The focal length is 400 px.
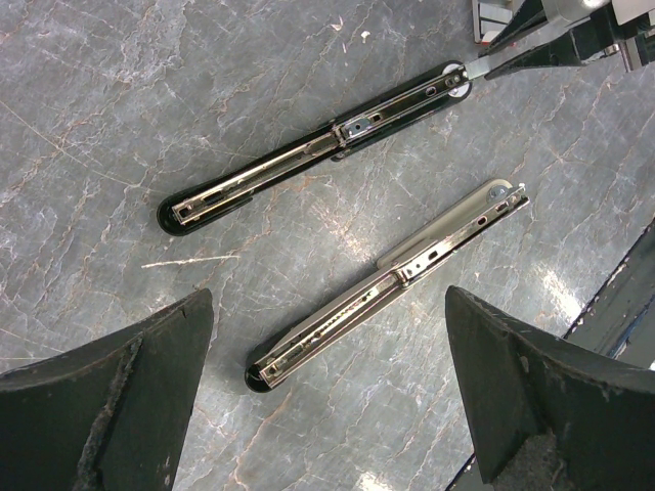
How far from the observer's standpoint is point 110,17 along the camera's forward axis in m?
0.275

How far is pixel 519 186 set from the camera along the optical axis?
0.350m

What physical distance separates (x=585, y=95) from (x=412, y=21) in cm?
20.5

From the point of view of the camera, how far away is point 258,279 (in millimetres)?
313

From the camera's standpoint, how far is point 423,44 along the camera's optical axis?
1.147 feet

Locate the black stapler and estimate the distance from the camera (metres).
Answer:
[308, 154], 0.298 metres

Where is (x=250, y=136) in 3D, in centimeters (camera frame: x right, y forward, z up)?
(-6.4, 30.7, 8.4)

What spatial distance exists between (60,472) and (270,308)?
0.248 m

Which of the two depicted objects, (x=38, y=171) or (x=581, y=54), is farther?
(x=38, y=171)

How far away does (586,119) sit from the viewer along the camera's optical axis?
0.411m

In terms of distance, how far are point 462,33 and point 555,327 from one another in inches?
11.87

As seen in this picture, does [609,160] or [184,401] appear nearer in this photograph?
[184,401]

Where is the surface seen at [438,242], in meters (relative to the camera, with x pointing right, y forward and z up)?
(0.085, 0.326, 0.003)

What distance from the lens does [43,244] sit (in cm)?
26.7

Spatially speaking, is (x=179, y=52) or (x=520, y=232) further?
(x=520, y=232)

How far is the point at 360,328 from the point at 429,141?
0.175 metres

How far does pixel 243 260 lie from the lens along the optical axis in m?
0.308

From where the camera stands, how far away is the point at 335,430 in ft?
1.105
